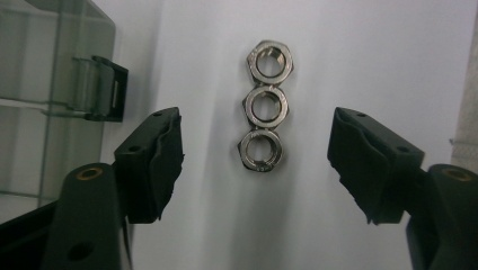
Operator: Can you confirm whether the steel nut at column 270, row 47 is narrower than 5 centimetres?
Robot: yep
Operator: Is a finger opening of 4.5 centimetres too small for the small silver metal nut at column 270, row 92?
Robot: nope
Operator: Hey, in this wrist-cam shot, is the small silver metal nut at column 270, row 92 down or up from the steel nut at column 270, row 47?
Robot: down
